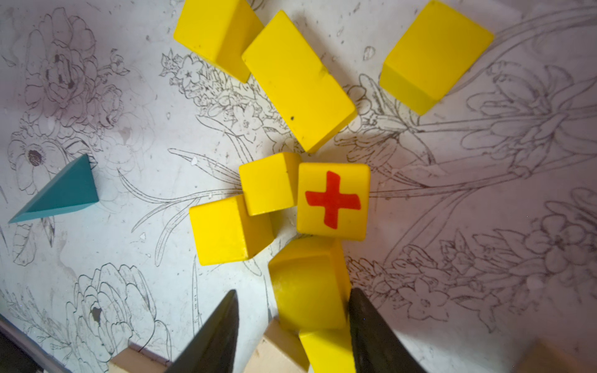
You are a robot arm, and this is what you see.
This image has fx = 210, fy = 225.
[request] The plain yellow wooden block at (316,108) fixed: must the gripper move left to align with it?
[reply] nope
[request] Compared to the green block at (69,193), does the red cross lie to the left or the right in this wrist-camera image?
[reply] right
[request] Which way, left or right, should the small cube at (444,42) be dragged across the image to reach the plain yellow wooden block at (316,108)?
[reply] left
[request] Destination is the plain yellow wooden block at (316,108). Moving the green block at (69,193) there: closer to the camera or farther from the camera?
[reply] closer
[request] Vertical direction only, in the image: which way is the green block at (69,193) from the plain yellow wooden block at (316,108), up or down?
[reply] down
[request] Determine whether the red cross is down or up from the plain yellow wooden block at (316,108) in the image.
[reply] down
